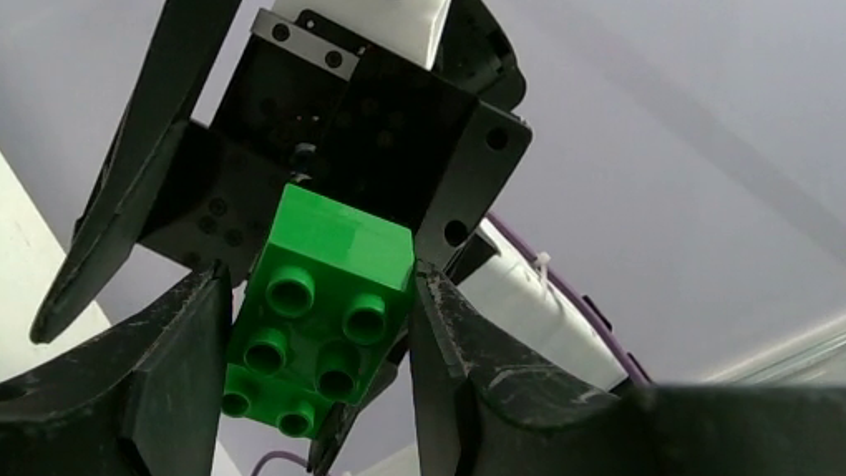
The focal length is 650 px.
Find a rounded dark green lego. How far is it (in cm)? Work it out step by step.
Location: (291, 287)
Opposite edges: (290, 266), (290, 317)
Size in the image = 317 - 266 = 51 px
Physical size ~ 1.0 cm
Depth = focal length * physical size / size in the image = 650 * 1.0 / 51 = 12.7 cm
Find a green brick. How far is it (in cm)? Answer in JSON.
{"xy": [327, 296], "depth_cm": 13.0}
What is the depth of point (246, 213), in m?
0.229
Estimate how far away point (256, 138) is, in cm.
23.3
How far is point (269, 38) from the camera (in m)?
0.220
